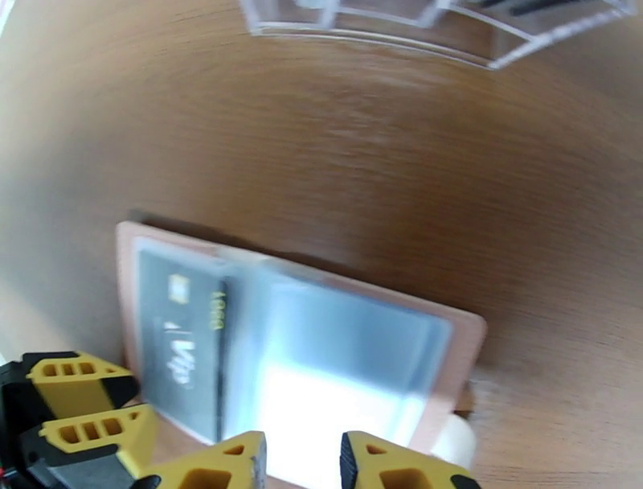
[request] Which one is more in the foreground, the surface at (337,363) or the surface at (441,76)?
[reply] surface at (441,76)
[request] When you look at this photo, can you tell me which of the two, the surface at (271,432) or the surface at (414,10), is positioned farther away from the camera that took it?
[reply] surface at (271,432)
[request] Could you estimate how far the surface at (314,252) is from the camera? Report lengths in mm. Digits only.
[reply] 120
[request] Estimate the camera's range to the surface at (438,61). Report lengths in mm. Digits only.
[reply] 93
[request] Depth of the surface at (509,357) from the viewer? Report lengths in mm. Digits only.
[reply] 106
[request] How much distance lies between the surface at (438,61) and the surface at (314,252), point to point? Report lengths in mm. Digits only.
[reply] 81
